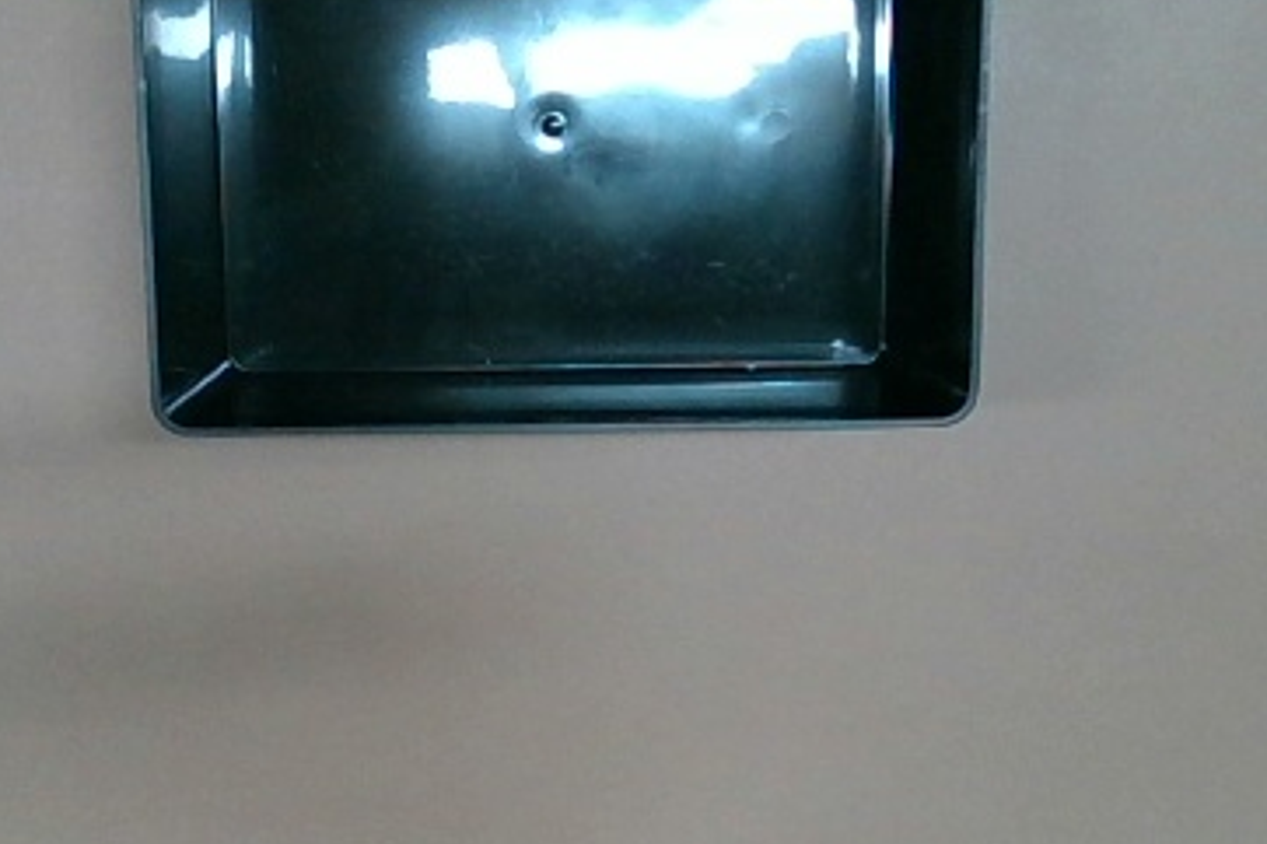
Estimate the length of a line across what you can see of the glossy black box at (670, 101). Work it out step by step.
True size: about 33.6 cm
Edges: (141, 108), (980, 98)
Size in pixels = sqrt((980 - 141)^2 + (108 - 98)^2) = 839 px
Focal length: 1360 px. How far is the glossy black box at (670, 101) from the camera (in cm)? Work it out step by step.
Depth = focal length * true size / size in pixels = 1360 * 33.6 / 839 = 54.5 cm
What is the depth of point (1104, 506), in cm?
62.7
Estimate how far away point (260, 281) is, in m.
0.619
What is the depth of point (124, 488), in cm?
63.7
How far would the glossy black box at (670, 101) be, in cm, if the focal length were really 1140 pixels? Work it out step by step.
Depth = focal length * true size / size in pixels = 1140 * 33.6 / 839 = 45.7 cm
